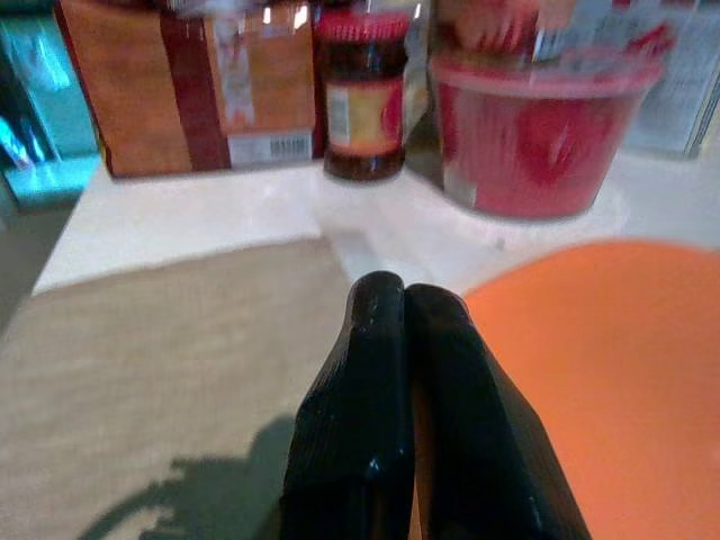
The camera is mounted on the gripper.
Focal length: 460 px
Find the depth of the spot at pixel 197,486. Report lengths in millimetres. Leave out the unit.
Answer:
150
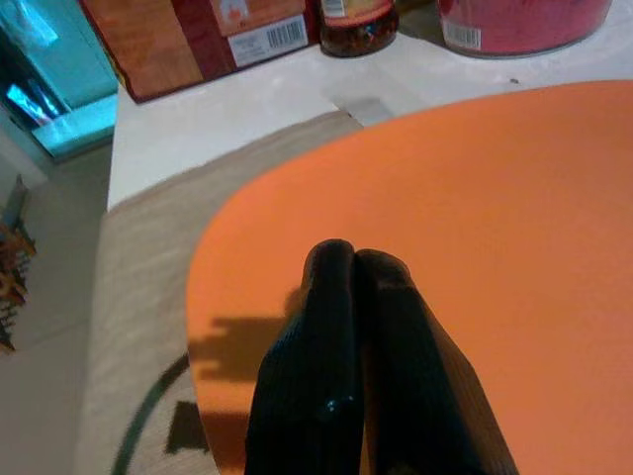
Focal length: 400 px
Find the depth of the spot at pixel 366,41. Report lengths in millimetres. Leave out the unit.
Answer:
301
